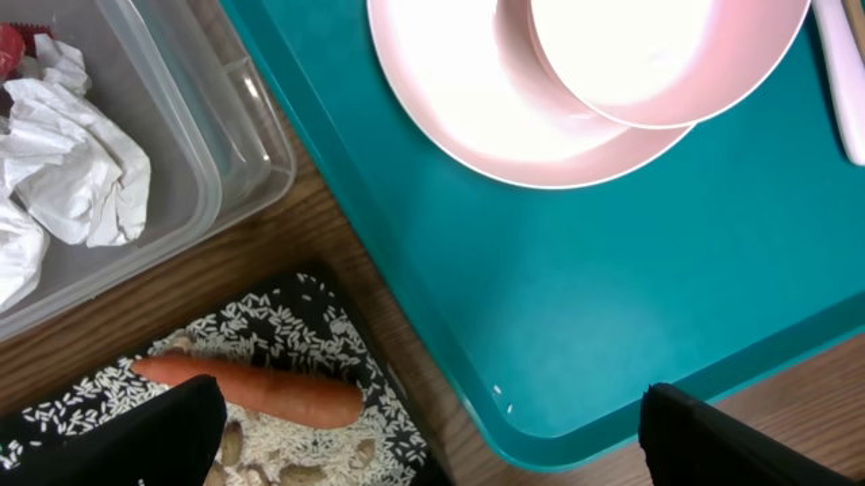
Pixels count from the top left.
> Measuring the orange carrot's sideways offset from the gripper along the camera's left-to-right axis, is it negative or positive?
Negative.
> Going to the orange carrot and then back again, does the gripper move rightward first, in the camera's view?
No.
